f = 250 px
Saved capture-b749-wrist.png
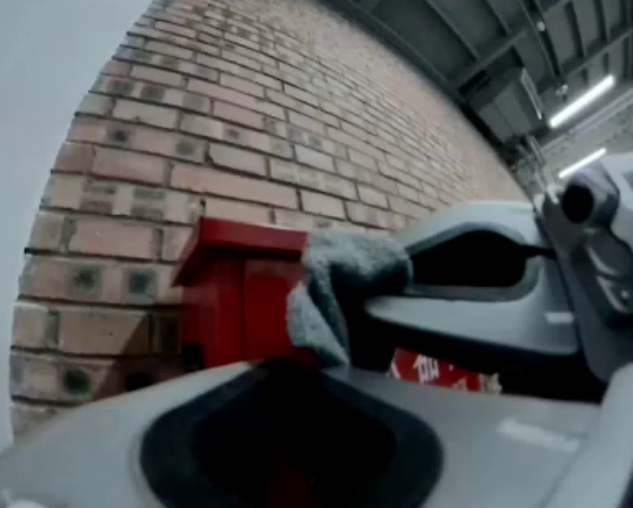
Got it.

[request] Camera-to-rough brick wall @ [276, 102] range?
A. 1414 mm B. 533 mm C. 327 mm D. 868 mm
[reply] B. 533 mm
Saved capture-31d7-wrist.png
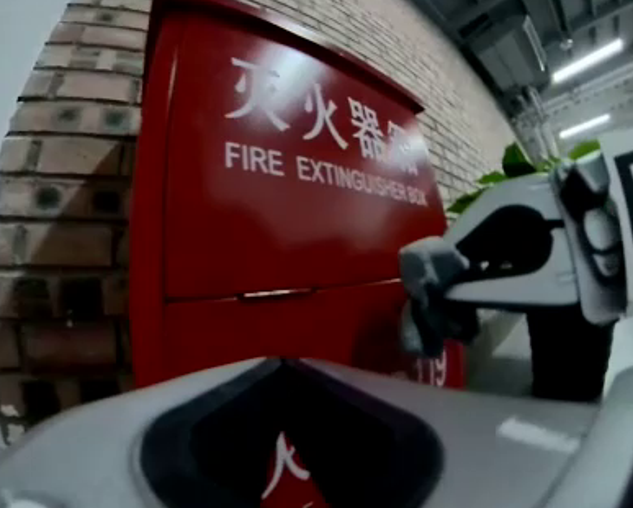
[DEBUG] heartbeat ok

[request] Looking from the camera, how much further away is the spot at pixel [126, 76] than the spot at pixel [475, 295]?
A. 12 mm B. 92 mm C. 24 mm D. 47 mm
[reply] B. 92 mm
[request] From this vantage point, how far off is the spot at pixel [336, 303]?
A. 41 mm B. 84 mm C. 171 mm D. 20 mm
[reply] C. 171 mm
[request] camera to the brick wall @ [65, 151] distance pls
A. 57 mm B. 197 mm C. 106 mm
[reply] B. 197 mm
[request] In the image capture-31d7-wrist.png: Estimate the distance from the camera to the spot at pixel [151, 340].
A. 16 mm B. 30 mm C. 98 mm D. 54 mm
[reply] C. 98 mm
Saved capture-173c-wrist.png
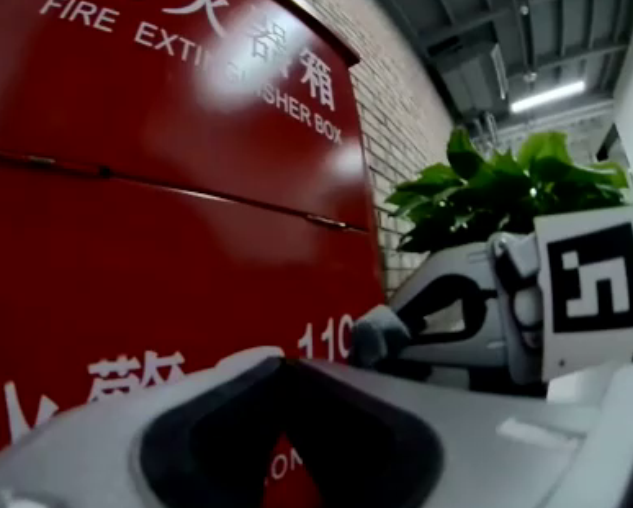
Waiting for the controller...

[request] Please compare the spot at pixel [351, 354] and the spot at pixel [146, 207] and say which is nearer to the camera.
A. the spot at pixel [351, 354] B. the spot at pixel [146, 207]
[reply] B. the spot at pixel [146, 207]
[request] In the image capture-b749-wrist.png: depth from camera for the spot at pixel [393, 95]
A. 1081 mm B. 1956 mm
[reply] A. 1081 mm
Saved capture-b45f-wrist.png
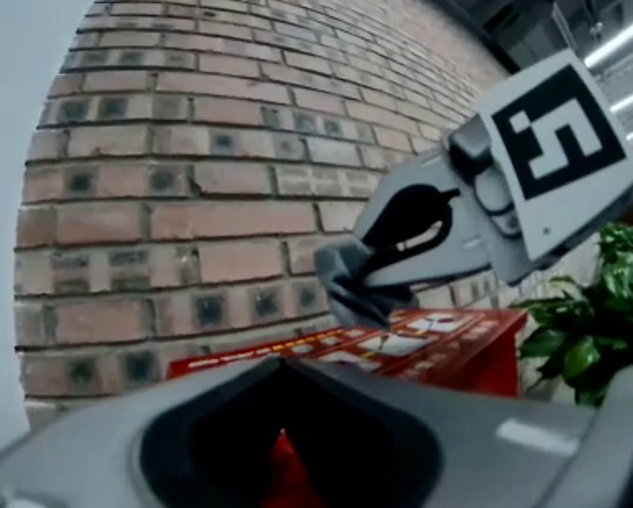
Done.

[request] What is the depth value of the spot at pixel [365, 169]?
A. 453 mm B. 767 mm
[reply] A. 453 mm
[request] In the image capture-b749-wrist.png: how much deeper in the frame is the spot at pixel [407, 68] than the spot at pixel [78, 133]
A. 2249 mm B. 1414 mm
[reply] B. 1414 mm
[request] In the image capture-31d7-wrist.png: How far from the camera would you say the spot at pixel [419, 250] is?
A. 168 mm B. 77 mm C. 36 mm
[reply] A. 168 mm
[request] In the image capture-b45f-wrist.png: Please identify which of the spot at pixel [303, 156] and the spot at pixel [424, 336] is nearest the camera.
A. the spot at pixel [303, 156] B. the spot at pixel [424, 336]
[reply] B. the spot at pixel [424, 336]
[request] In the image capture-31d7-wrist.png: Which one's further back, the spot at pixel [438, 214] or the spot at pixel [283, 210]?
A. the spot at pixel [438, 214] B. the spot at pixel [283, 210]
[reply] A. the spot at pixel [438, 214]
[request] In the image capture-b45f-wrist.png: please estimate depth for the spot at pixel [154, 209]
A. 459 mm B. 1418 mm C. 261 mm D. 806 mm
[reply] C. 261 mm
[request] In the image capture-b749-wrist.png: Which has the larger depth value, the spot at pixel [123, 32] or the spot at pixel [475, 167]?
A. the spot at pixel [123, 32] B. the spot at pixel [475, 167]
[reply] B. the spot at pixel [475, 167]
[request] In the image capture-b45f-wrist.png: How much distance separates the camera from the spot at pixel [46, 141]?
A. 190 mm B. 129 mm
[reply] A. 190 mm
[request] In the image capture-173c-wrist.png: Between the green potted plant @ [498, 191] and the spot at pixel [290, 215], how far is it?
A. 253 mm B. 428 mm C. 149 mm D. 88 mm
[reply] B. 428 mm
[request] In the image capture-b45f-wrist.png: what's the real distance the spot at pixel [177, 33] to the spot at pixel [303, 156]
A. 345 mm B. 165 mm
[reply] A. 345 mm
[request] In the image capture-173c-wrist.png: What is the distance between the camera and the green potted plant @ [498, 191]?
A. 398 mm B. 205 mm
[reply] A. 398 mm
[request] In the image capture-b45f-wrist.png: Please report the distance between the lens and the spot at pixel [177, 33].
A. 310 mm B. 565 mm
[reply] A. 310 mm
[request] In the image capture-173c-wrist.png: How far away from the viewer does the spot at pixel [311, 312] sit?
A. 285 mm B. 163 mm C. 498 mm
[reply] B. 163 mm
